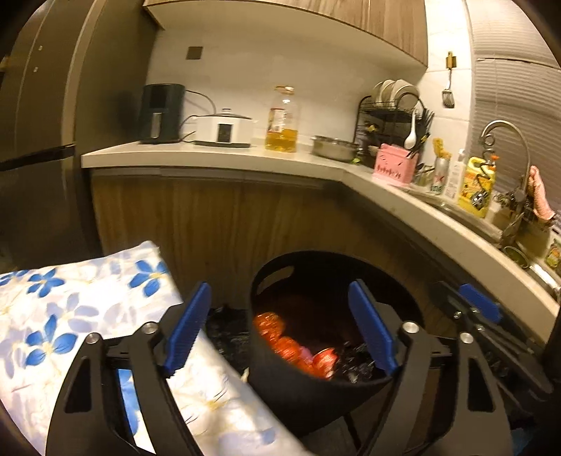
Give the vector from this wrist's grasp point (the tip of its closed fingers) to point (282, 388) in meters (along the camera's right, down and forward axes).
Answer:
(0.003, 0.125, 0.046)

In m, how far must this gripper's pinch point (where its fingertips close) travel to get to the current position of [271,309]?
0.212

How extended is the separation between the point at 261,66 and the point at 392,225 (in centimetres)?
109.9

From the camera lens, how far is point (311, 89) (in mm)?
1079

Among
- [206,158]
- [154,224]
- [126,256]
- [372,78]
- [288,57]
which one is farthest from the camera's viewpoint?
[372,78]

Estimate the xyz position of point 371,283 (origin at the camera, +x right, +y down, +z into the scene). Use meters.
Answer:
(0.148, 0.086, 0.317)

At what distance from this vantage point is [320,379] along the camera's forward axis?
140mm

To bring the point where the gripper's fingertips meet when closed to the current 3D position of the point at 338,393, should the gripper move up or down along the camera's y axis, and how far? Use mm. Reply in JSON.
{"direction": "down", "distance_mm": 108}

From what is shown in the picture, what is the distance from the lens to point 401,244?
46.9 centimetres

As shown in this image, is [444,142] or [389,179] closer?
[389,179]

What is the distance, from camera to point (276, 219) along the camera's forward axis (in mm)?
796

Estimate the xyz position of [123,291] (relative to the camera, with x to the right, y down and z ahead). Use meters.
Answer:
(-0.252, 0.101, 0.276)

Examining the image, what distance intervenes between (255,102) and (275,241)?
2.609 ft

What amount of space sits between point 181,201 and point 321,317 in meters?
0.590

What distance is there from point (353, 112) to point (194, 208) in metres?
1.126

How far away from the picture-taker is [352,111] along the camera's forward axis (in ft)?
3.850

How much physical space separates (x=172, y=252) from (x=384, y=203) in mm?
750

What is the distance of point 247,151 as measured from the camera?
77.4 centimetres

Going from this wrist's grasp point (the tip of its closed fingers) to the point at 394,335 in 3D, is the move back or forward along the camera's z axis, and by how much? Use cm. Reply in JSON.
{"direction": "back", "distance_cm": 6.1}

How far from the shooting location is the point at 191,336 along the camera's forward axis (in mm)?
80

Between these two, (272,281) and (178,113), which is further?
(178,113)

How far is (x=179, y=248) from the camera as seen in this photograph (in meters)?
0.769

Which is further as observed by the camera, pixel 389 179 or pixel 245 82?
pixel 245 82

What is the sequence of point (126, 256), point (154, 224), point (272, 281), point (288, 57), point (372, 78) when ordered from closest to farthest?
1. point (272, 281)
2. point (126, 256)
3. point (154, 224)
4. point (288, 57)
5. point (372, 78)

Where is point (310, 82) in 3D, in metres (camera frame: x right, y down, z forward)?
(0.189, -0.867, 1.058)

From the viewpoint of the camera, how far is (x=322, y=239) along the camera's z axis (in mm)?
865

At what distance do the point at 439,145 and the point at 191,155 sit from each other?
1.023 metres
